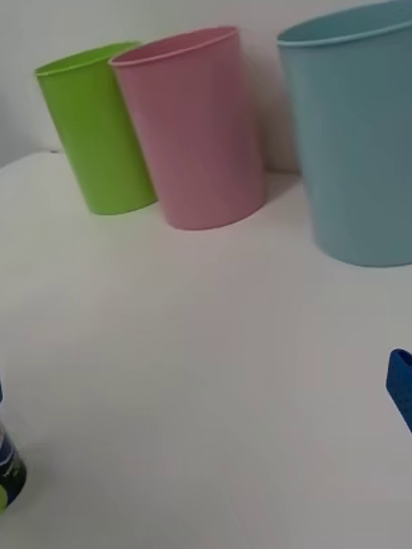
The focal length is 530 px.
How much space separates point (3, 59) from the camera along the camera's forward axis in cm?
106.9

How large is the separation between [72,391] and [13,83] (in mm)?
874

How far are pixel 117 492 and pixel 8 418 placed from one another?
14.2cm

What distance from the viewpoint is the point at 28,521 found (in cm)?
36.4

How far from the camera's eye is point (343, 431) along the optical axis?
36.8cm

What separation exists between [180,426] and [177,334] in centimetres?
11.1

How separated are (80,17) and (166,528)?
801mm

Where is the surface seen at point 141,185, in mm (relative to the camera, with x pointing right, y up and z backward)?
(-95, 131, -760)

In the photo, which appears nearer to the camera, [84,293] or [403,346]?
[403,346]

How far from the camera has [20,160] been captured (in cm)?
118.9

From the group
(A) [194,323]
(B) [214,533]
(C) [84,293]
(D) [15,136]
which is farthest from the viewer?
(D) [15,136]

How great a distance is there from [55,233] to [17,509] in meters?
0.470

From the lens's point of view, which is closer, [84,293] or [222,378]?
[222,378]

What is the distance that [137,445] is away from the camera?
0.399 metres

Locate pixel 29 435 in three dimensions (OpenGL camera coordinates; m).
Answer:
(-0.143, -0.130, -0.433)

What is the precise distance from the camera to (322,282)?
515mm

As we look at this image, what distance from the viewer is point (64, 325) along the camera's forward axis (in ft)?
1.834

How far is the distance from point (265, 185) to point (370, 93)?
0.955 feet

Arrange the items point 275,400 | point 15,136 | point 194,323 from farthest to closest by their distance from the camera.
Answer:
point 15,136
point 194,323
point 275,400

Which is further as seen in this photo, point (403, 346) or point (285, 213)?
point (285, 213)

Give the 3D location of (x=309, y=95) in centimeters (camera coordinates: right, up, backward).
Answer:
(9.1, 15.9, -45.2)

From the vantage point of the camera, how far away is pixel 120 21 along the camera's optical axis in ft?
2.587

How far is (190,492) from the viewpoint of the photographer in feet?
1.165
